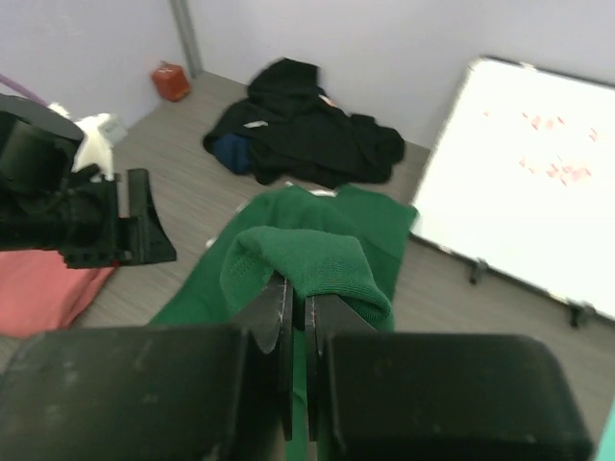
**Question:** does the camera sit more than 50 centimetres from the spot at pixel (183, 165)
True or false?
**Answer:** true

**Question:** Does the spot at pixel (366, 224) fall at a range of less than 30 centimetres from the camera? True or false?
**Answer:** false

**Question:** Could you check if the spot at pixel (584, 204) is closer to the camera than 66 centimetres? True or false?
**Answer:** true

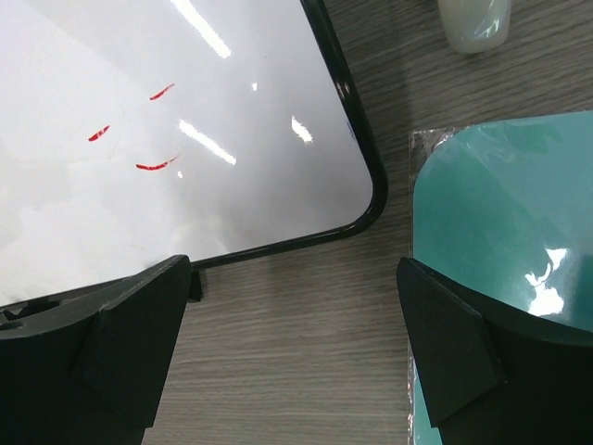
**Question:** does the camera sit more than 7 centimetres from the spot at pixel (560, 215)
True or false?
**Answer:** true

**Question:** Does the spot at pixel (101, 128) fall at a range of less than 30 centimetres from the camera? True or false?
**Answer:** true

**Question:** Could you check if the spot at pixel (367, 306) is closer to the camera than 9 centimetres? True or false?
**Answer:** false

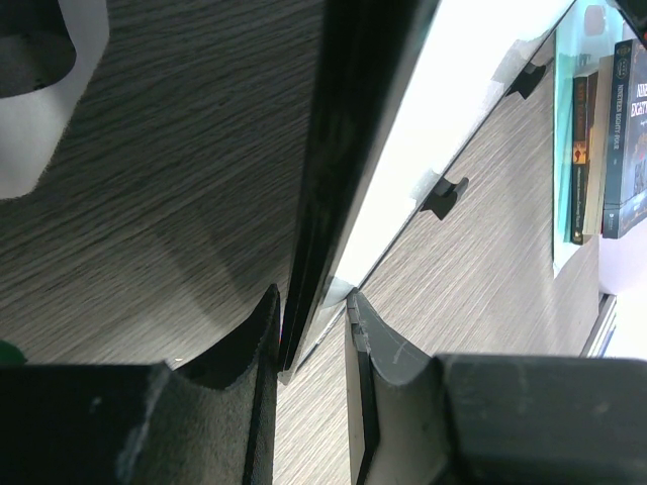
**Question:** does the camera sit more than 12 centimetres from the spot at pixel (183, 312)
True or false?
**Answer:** true

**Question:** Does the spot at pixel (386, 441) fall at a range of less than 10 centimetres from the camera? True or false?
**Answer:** true

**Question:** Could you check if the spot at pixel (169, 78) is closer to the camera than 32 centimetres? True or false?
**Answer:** true

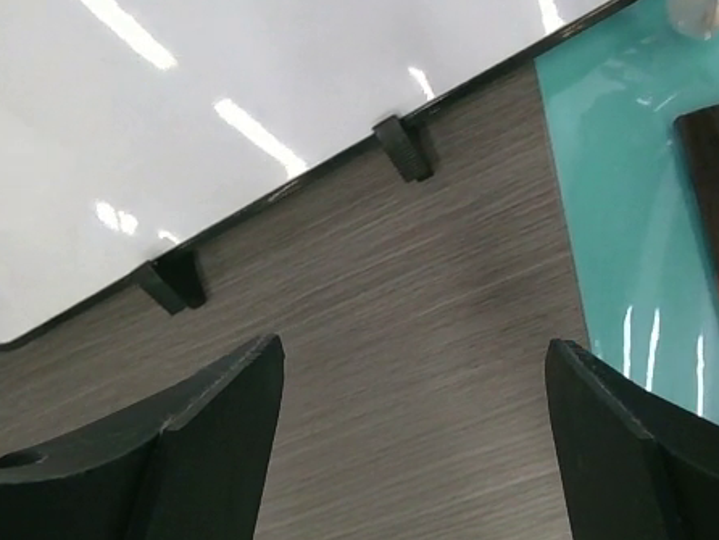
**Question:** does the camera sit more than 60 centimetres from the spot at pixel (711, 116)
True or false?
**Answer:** false

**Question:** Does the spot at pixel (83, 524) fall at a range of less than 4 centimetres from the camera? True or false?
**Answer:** false

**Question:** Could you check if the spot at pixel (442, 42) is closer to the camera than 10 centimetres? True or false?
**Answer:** false

